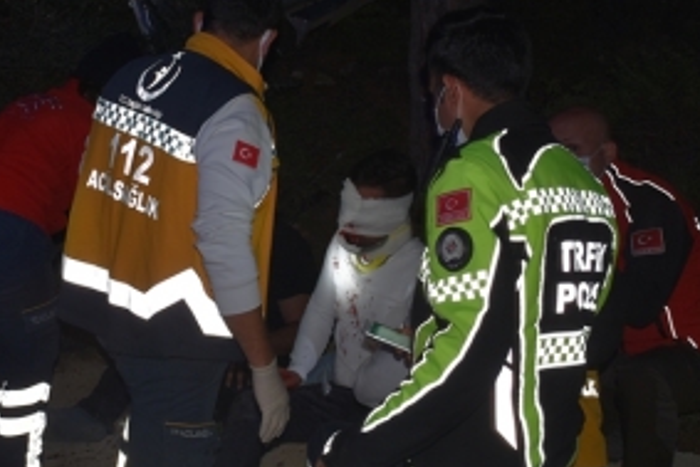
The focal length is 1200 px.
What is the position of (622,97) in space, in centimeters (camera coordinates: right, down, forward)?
(154, -78, 704)

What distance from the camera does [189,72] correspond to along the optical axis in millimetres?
3511

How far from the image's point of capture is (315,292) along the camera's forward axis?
4.31 metres

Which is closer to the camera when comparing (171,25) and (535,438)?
(535,438)

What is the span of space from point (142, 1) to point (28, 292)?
2910 millimetres

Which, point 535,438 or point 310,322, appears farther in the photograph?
point 310,322

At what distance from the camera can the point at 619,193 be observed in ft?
13.7

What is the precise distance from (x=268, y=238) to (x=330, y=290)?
753 mm

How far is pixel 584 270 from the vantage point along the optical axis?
287 centimetres

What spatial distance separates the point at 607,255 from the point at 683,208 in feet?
4.54

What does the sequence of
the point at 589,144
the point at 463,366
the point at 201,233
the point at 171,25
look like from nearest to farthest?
the point at 463,366 < the point at 201,233 < the point at 589,144 < the point at 171,25

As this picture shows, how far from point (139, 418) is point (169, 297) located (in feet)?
1.41

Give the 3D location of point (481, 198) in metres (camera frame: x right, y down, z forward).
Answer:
(0.29, -0.08, 2.74)

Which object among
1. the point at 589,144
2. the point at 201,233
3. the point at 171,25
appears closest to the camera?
the point at 201,233

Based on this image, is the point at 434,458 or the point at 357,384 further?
the point at 357,384

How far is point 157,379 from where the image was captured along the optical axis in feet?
11.9

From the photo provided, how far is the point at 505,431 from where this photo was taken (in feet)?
9.36

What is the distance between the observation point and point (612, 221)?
296 centimetres

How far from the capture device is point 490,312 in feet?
8.96

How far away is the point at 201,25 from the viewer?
3.73 metres

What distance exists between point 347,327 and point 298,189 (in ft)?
10.2

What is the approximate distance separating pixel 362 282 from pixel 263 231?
74 centimetres

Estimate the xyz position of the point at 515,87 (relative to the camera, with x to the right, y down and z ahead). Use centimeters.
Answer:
(40, -35, 296)
